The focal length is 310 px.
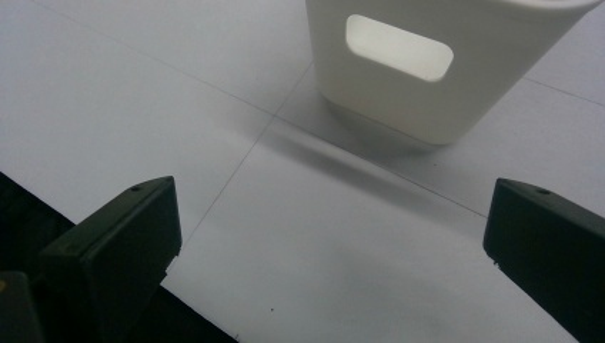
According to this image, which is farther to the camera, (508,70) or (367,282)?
(367,282)

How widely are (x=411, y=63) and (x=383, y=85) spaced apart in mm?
64

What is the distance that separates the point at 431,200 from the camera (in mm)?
162

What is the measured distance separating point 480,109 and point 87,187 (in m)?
0.206

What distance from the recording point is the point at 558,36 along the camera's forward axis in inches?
3.56

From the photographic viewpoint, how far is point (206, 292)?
0.151 m

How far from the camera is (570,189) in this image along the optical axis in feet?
0.526

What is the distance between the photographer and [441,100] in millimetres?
132

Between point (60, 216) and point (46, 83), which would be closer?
point (60, 216)

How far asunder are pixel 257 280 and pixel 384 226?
6.9 centimetres

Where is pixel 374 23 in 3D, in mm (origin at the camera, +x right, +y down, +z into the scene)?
(49, -98, 205)

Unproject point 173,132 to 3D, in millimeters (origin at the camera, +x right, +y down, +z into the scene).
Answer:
(-77, -24, 187)

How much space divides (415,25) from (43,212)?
21.0 centimetres

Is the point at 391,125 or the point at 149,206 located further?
the point at 391,125

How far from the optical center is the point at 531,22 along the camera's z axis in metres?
0.085

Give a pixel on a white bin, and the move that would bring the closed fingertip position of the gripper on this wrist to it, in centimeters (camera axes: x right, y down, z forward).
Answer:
(428, 92), offset (4.5, -4.2, 1.9)

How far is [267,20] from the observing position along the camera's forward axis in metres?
0.216

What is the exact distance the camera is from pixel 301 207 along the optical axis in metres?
0.165
